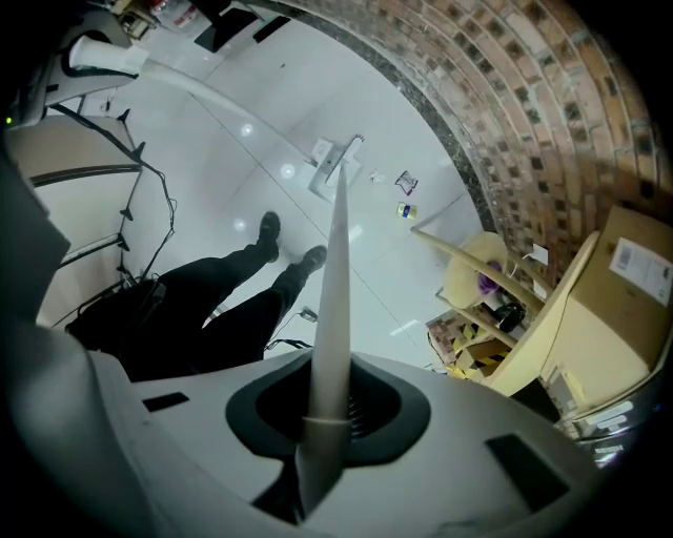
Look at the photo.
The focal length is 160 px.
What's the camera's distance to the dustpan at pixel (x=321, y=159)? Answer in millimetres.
661 mm
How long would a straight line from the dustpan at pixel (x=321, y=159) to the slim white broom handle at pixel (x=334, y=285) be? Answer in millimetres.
757 mm
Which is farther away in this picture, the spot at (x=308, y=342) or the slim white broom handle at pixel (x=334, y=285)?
the spot at (x=308, y=342)
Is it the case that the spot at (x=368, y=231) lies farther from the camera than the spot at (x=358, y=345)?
no
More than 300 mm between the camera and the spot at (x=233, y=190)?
yes
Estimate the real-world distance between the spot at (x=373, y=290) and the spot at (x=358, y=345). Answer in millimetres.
496 mm
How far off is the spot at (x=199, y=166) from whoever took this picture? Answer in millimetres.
687 mm
